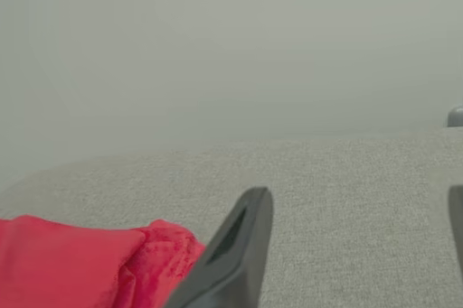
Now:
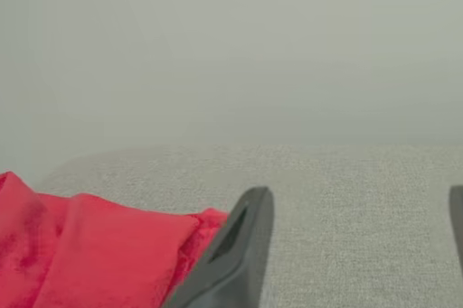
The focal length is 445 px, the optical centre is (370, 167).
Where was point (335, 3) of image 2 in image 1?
out of view
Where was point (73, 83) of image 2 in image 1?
[29, 95]
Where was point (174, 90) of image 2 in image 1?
[134, 94]
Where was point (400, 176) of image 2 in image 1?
[362, 167]
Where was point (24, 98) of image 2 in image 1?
out of view
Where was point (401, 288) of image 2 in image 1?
[361, 287]
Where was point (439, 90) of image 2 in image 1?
[408, 72]
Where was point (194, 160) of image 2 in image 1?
[149, 167]
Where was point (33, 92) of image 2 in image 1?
out of view
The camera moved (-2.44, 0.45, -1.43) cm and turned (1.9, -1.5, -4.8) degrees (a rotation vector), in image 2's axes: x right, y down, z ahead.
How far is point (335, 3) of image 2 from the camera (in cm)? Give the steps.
Same point in image 1: out of view, so can't triangulate
Depth by eye ≈ 69.2 cm
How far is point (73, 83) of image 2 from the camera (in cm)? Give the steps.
Same point in image 1: (29, 95)
Lens distortion: too large to triangulate
Depth by eye ≈ 75.0 cm
